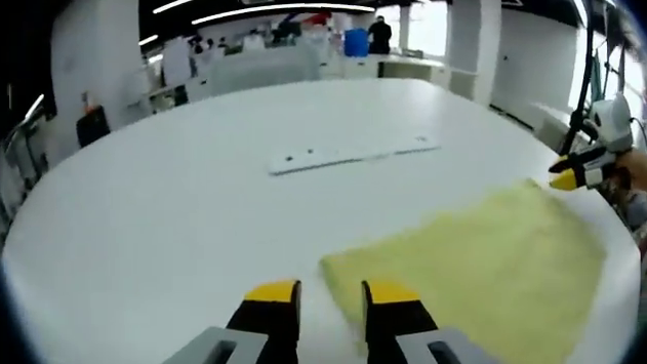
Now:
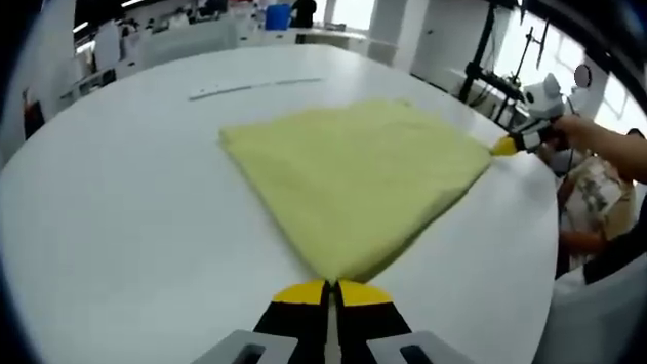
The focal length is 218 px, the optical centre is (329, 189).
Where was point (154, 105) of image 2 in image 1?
[217, 168]
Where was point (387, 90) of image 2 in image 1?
[514, 165]
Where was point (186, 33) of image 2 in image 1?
[261, 57]
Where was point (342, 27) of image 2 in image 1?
[420, 53]
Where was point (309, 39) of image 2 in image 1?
[389, 68]
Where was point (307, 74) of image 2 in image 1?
[423, 135]
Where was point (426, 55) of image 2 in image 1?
[503, 84]
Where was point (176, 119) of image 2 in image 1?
[249, 215]
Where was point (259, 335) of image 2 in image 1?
on the gripper
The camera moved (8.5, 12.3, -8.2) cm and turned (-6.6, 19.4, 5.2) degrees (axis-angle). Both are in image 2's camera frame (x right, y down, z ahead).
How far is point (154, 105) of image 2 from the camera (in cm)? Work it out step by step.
Match in image 1: (217, 168)
Lens distortion: too large to triangulate
Depth ≈ 29.8 cm
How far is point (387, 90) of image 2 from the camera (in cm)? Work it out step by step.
Match in image 1: (514, 165)
Lens distortion: too large to triangulate
Depth ≈ 46.3 cm
